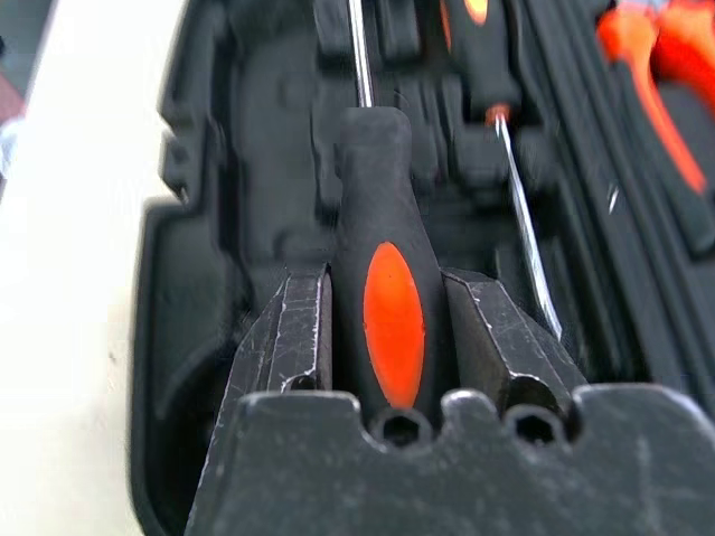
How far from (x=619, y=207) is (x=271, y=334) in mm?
111

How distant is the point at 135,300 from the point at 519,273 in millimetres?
113

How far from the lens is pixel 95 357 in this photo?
0.152 m

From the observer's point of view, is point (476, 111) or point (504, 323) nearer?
point (504, 323)

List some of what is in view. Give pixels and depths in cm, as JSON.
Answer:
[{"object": "screwdriver", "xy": [392, 281], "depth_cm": 7.9}]

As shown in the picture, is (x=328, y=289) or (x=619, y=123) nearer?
(x=328, y=289)

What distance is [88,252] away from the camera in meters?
0.169

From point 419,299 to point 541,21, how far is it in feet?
0.454

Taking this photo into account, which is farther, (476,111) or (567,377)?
(476,111)

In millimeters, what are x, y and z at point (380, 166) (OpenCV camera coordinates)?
(6, -24, 104)

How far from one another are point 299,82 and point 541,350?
15.8 cm

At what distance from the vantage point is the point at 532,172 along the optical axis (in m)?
0.144

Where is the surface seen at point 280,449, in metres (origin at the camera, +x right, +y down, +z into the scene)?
(-0.008, 0.018, 0.045)

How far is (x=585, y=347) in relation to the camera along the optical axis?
124mm

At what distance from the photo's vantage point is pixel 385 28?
0.601 ft

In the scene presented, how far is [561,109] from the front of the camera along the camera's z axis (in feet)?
0.482

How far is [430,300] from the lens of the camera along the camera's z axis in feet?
0.270

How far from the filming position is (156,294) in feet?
0.429
